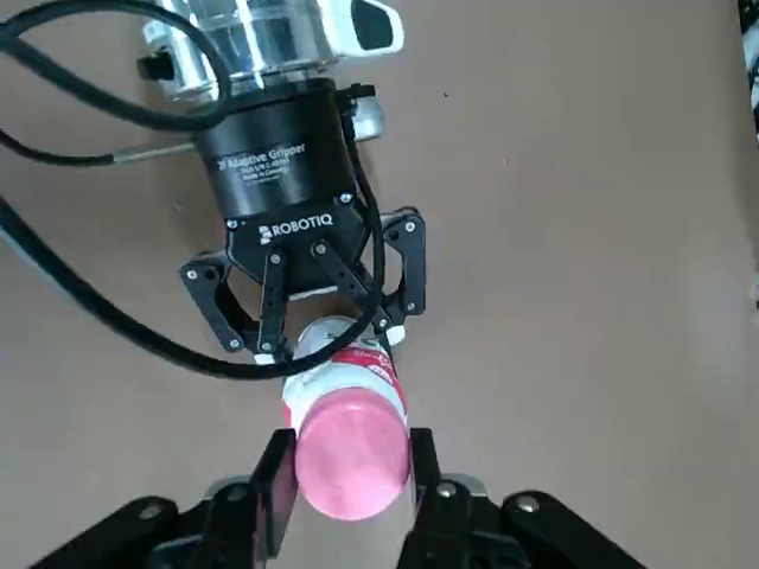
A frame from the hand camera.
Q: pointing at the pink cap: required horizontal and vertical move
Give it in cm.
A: For a straight-on approach to the pink cap, shift the end effector 0.2 cm left and 0.4 cm down.
